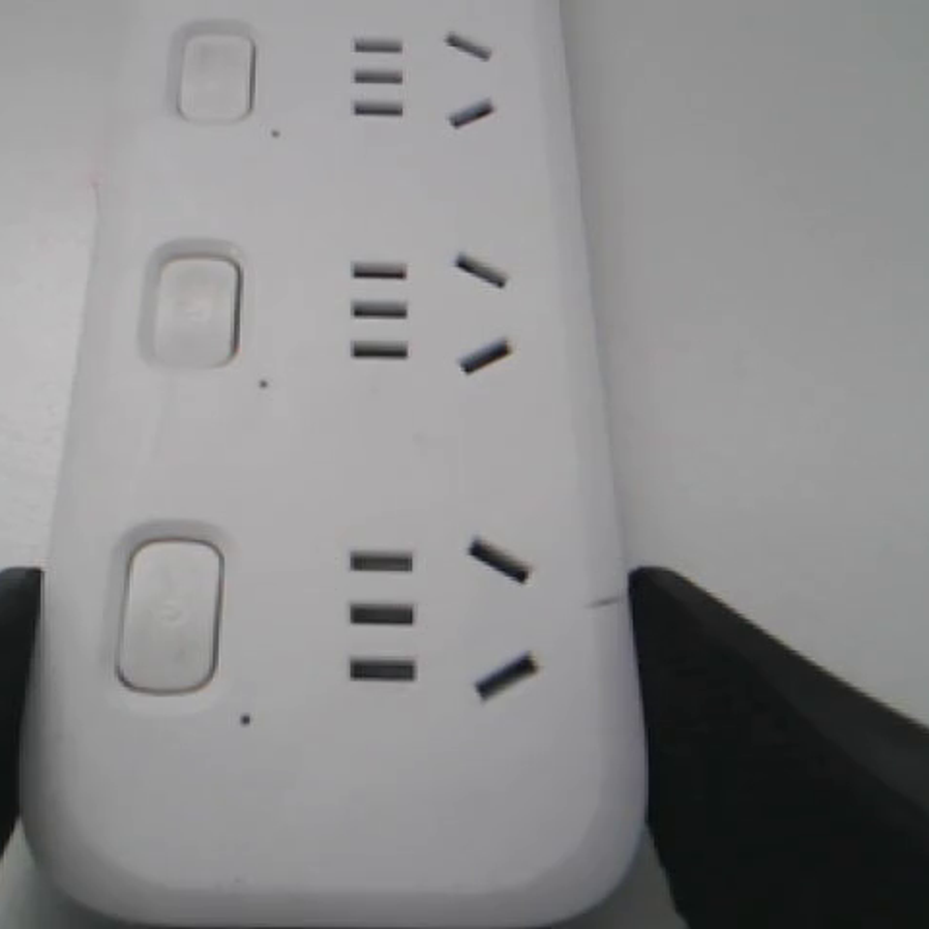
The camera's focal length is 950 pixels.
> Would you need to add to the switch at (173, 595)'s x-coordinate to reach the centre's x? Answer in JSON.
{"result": "yes"}
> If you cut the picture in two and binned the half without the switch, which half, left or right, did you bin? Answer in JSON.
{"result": "right"}
